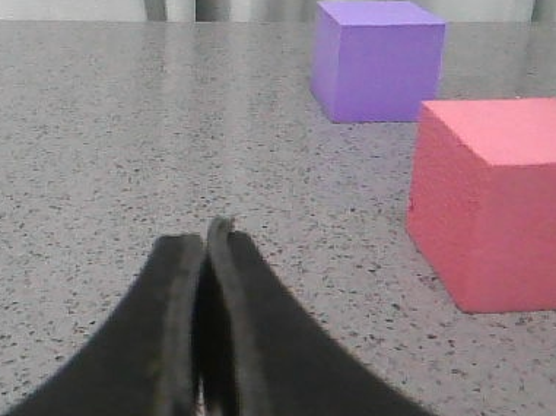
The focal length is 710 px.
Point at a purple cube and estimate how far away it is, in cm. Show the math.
Location: (375, 59)
Edges: (313, 62), (441, 62)
Apparent size = 441 - 313 = 128 px
Physical size ≈ 7.9 cm
Depth = focal length × physical size / apparent size = 710 × 7.9 / 128 = 43.8 cm
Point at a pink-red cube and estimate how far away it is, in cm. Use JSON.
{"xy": [524, 202], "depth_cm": 24.0}
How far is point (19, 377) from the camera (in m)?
0.225
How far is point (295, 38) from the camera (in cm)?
59.7
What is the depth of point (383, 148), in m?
0.388
